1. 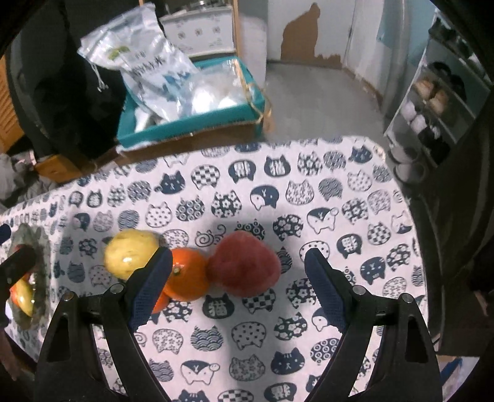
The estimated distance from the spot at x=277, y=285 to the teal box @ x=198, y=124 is 34.2 cm.
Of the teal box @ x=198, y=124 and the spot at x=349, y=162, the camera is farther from the teal box @ x=198, y=124.
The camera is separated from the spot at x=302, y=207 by 25.2 cm.
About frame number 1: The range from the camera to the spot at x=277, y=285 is 21.3 cm.
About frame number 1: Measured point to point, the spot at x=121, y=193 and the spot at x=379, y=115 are 140.0 cm apart.
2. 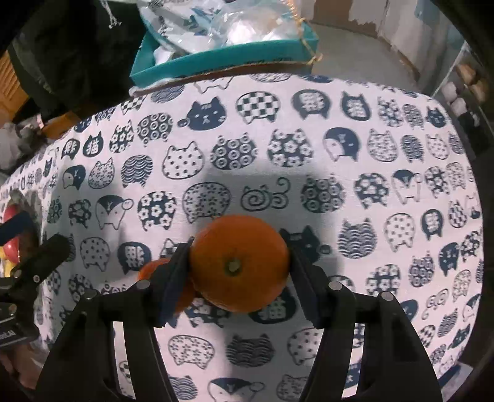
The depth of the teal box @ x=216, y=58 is 25.2 cm.
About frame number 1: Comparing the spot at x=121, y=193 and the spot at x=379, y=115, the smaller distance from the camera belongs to the spot at x=121, y=193.
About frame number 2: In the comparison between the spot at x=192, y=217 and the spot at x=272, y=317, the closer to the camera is the spot at x=272, y=317.
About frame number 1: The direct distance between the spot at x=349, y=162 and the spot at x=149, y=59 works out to 50.5 cm.
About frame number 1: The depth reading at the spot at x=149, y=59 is 34.6 cm.
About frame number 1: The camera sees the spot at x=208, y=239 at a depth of 24.2 cm.
